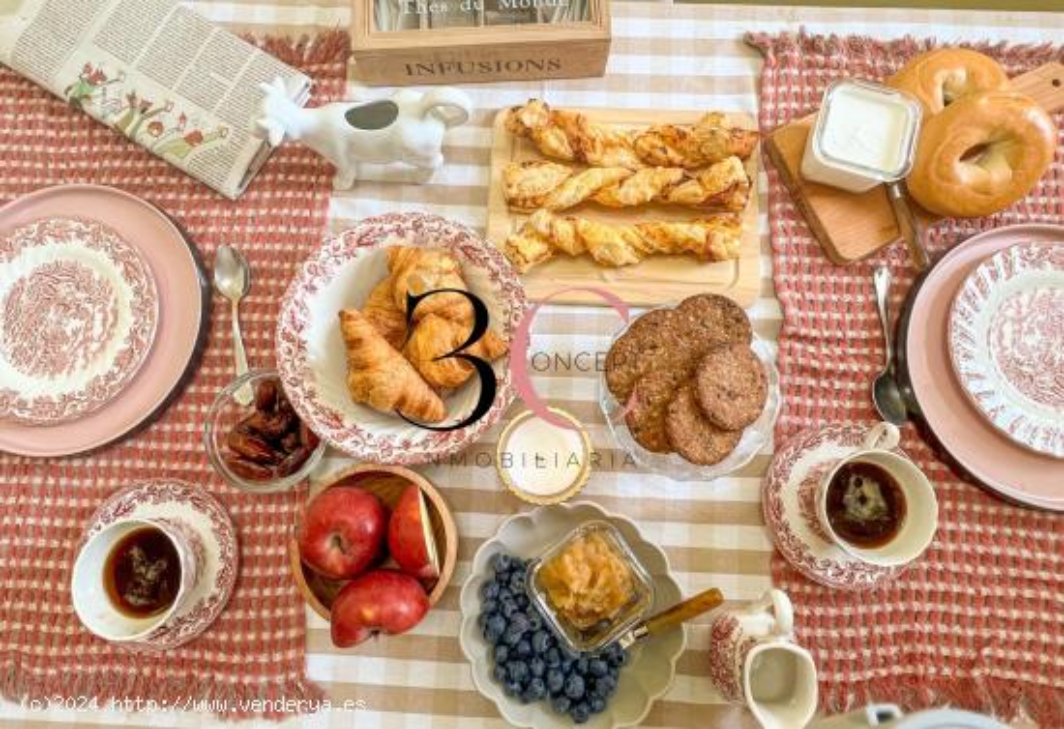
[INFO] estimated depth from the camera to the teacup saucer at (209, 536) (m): 0.912
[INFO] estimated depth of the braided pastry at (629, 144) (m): 0.974
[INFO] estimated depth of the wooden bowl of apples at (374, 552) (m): 0.858
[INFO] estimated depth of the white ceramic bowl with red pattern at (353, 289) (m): 0.912
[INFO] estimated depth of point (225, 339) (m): 0.955
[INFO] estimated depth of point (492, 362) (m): 0.878
